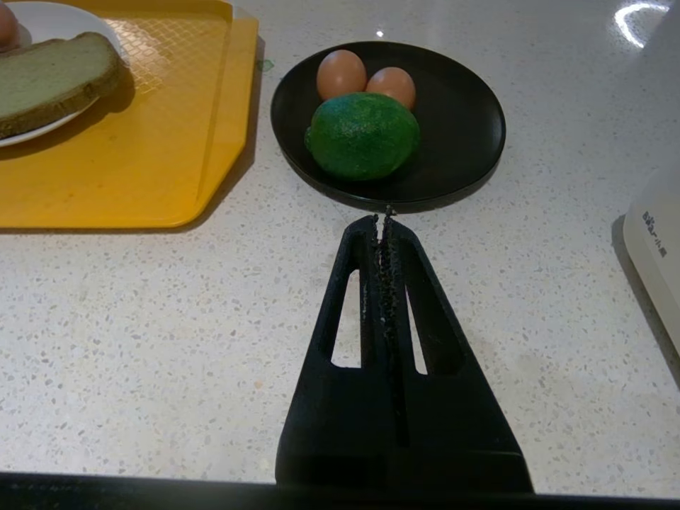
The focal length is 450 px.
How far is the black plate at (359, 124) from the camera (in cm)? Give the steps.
Real size ≈ 19.8 cm
Edge pixels: (272, 124), (504, 124)
Apparent size = 504 − 272 = 232 px
Distance = focal length × real size ÷ apparent size = 450 × 19.8 ÷ 232 = 38.4 cm
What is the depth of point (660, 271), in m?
0.300
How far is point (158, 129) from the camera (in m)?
0.392
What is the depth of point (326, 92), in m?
0.383
